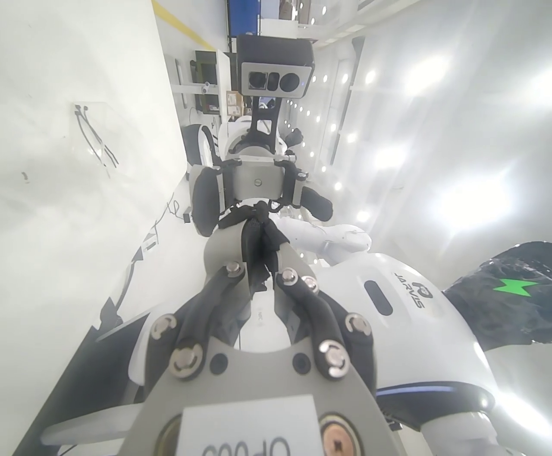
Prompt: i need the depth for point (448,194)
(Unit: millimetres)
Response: About 3172 mm.

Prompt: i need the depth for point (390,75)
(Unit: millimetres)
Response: About 4087 mm.

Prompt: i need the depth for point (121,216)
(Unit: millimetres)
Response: About 360 mm.

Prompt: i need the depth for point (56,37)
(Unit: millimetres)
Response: About 244 mm.

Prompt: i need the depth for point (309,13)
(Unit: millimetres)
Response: About 5061 mm.

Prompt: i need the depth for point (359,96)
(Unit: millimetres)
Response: About 4914 mm.

